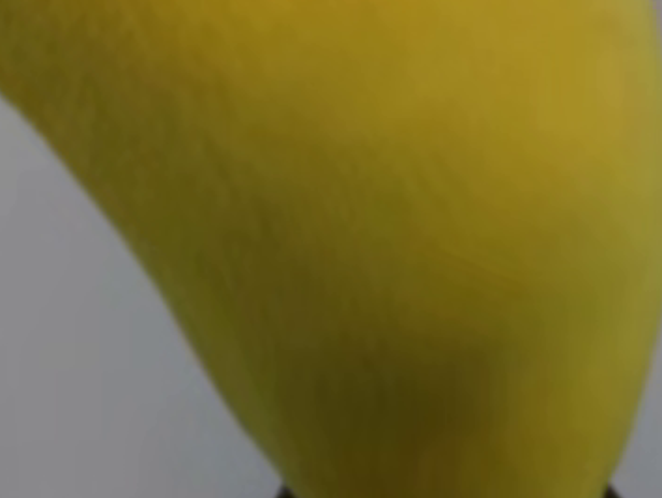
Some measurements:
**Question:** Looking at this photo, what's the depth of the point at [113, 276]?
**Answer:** Approx. 32.6 centimeters.

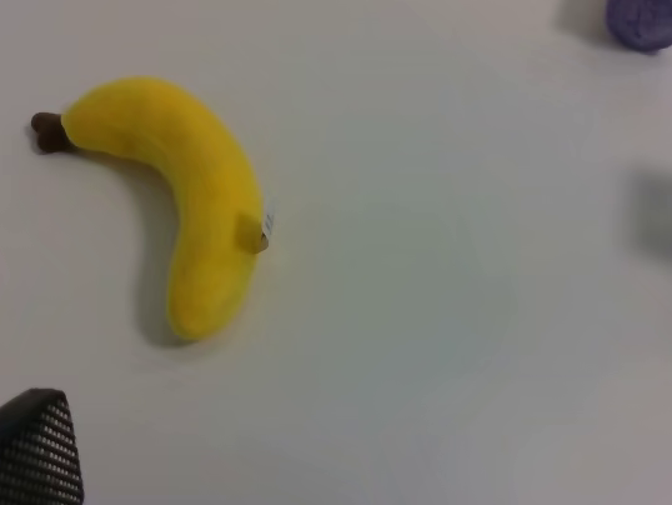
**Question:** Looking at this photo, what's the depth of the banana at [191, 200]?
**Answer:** Approx. 34.4 centimeters.

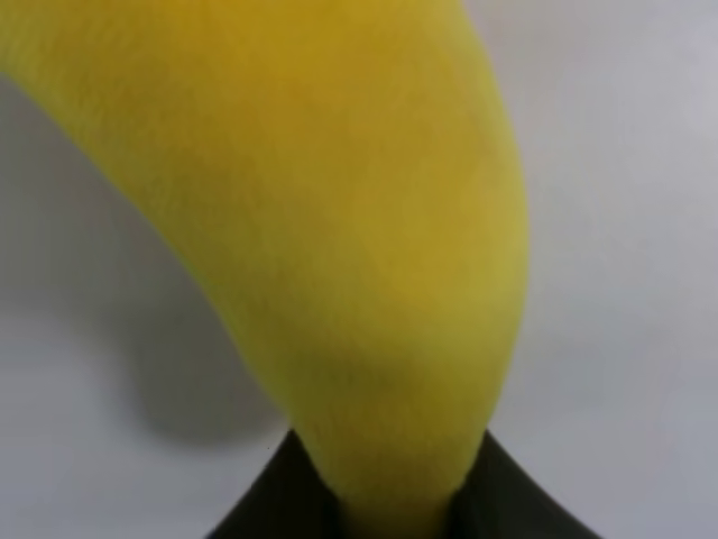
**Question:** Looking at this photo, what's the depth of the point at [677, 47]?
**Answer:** Approx. 11.8 centimeters.

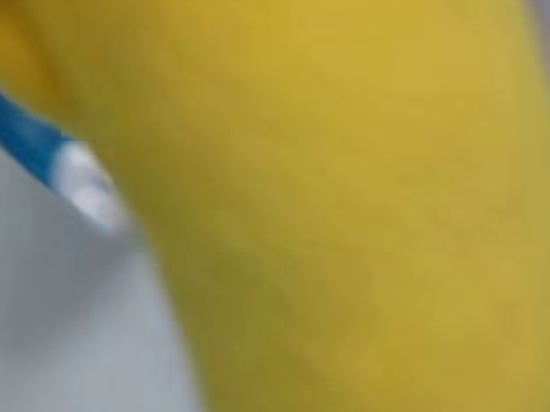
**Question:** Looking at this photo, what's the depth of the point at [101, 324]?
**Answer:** Approx. 34.9 centimeters.

